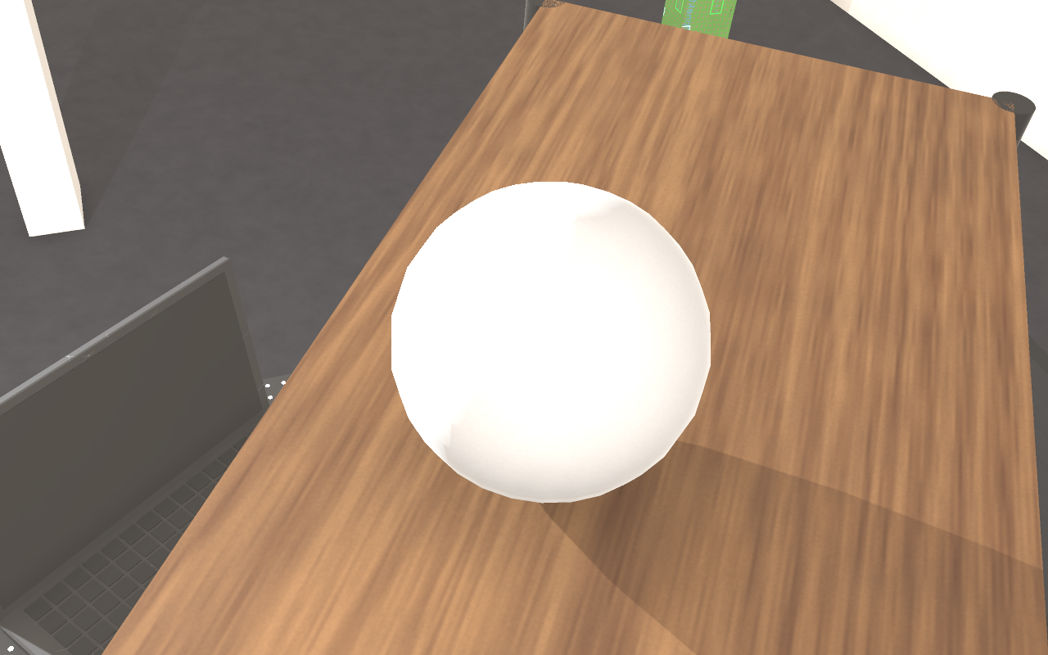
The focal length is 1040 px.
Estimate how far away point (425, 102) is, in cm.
303.7
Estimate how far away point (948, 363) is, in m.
0.27
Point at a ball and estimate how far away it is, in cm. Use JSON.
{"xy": [550, 341], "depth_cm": 18.5}
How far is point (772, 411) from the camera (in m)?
0.26
